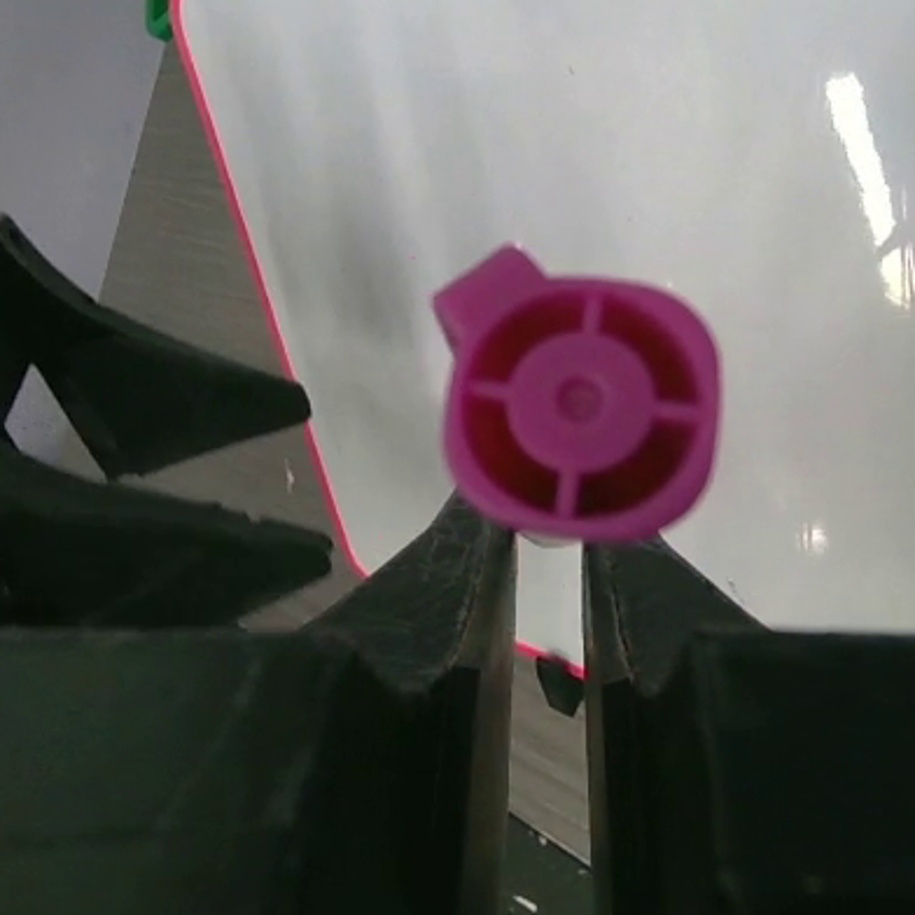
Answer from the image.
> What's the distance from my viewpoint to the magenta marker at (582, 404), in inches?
Its depth is about 2.7 in.
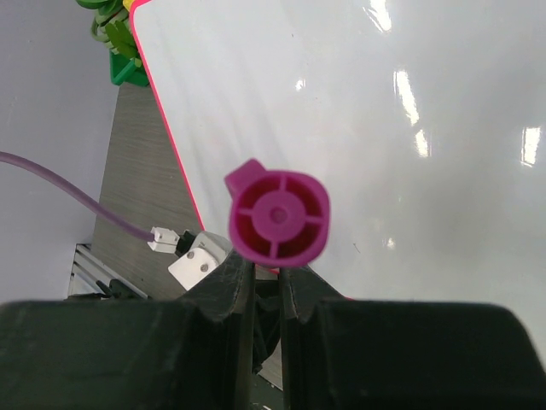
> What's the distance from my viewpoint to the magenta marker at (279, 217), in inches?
Its depth is about 2.7 in.
